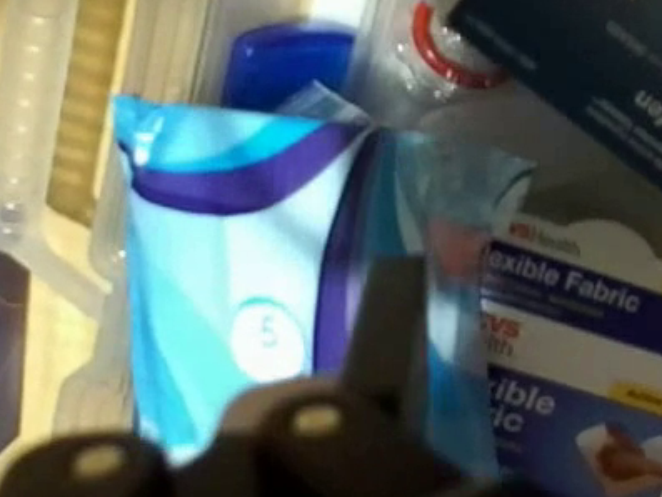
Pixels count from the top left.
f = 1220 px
Query: Hey, which is nearer the camera, the spot at pixel column 99, row 42 or the dark ibuprofen carton at column 656, row 15?
1: the dark ibuprofen carton at column 656, row 15
2: the spot at pixel column 99, row 42
Result: 1
Query: Quick check: how far is the fabric bandage pack at column 597, row 374 from the dark ibuprofen carton at column 656, row 15?
1: 63 mm
2: 132 mm
3: 44 mm
4: 91 mm
Result: 4
Query: For this image, determine the depth of the fabric bandage pack at column 597, row 374.
1: 466 mm
2: 186 mm
3: 117 mm
4: 294 mm
Result: 4
